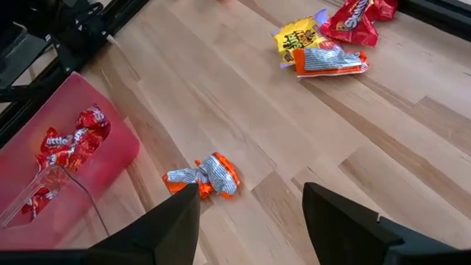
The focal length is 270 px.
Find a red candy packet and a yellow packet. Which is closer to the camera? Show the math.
Red candy packet: at (348, 27), depth ~ 31.5 cm
Yellow packet: at (299, 35), depth ~ 34.9 cm
Comparison: 31.5 < 34.9
Closer: red candy packet
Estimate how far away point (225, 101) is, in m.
0.378
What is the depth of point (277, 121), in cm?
33.1
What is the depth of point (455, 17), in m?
0.275
